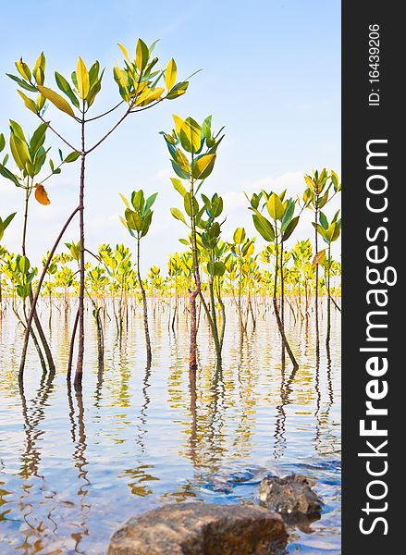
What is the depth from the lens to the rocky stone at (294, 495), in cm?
276.2
